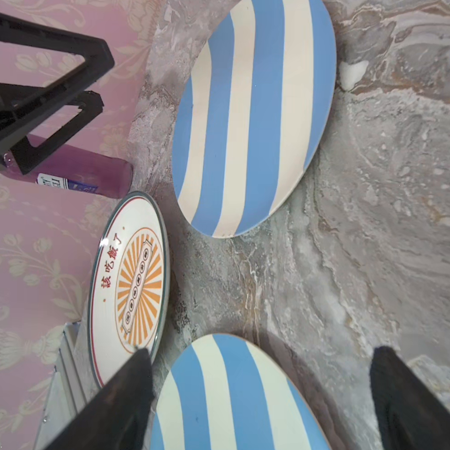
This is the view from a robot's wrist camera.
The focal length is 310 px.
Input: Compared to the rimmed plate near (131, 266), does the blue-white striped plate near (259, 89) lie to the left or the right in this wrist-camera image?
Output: right
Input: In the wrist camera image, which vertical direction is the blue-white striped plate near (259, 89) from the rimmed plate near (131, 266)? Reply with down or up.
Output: up
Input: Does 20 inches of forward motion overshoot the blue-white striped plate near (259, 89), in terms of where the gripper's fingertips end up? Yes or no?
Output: Yes.
